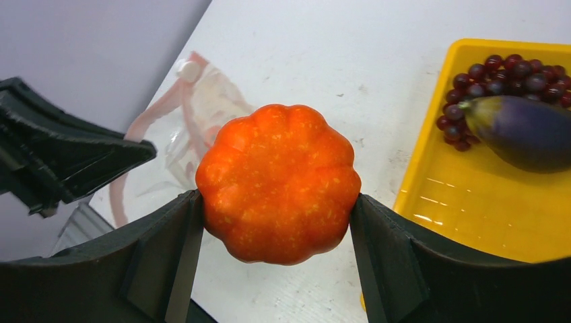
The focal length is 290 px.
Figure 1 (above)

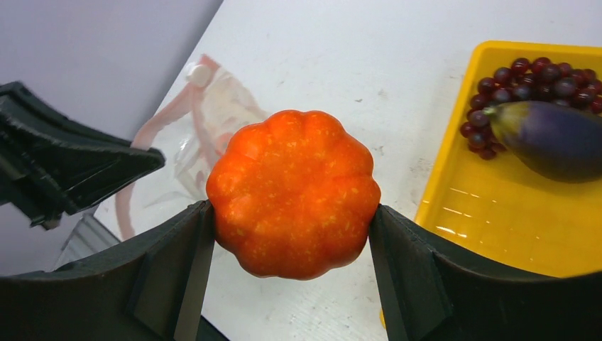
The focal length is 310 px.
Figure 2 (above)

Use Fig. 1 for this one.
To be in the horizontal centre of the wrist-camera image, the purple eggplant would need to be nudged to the left.
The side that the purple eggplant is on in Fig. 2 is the right.
